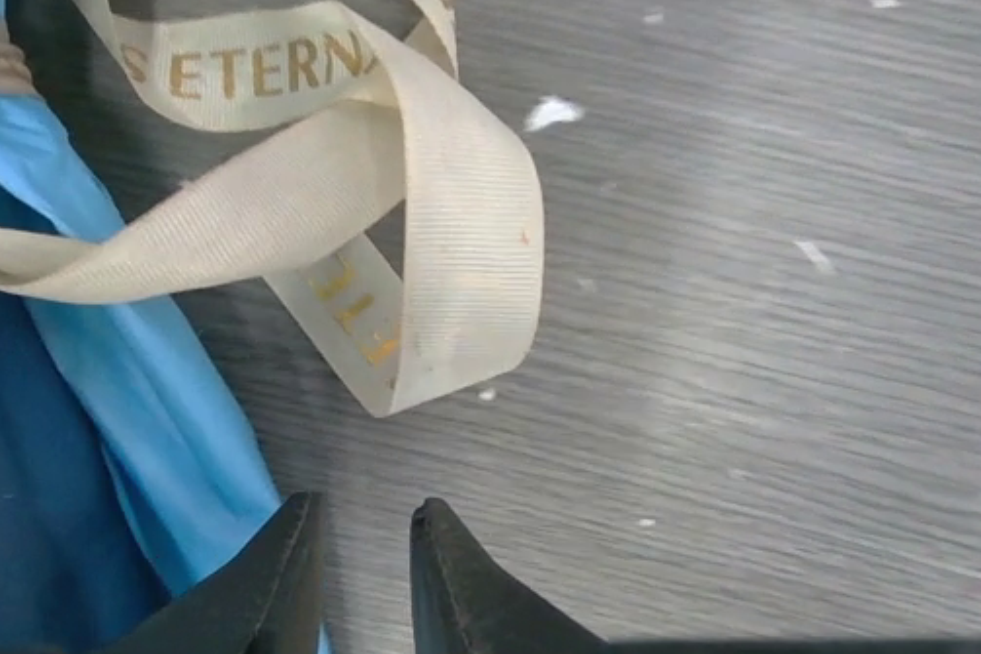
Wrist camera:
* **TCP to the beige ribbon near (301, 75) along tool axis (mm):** 86
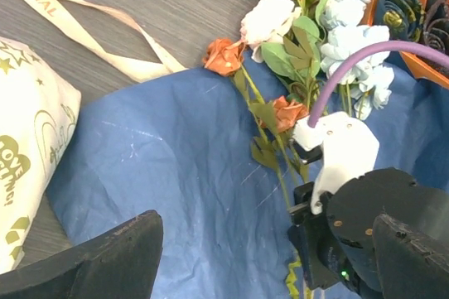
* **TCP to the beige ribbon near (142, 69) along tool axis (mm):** 248
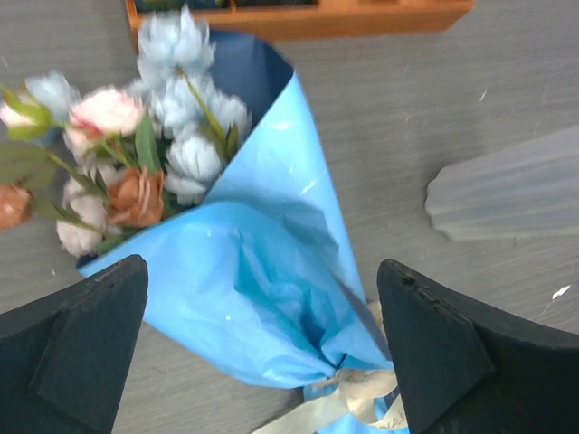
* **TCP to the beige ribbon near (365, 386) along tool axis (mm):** 8
